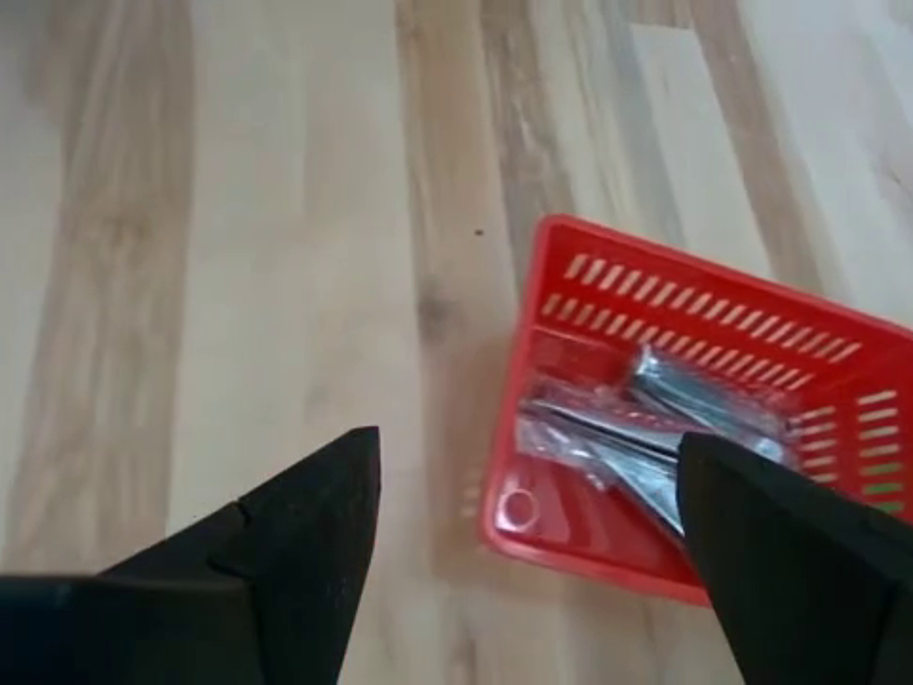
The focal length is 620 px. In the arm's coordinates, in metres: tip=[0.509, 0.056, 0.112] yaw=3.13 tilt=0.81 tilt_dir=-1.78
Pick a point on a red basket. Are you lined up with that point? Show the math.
Red basket: at (619, 293)
Spot straight below the gripper: (429, 540)
Offset right in the picture ≈ 0.063 m
Offset up in the picture ≈ 0.086 m
Picture right, in the arm's axes = (cos(yaw), sin(yaw)) = (cos(3.13), sin(3.13)) = (-1.000, 0.012)
Picture up, in the arm's axes = (-sin(yaw), cos(yaw)) = (-0.012, -1.000)
Move = offset right × picture right + offset up × picture up = 0.063 × (-1.000, 0.012) + 0.086 × (-0.012, -1.000) = (-0.064, -0.085) m
Goal = tip + move = (0.509, 0.056) + (-0.064, -0.085) = (0.445, -0.029) m
Distance to move = √((-0.064)² + (-0.085)²) = 0.106 m
Lined up (within 0.02 m)? 0.106 ≥ 0.02, so no
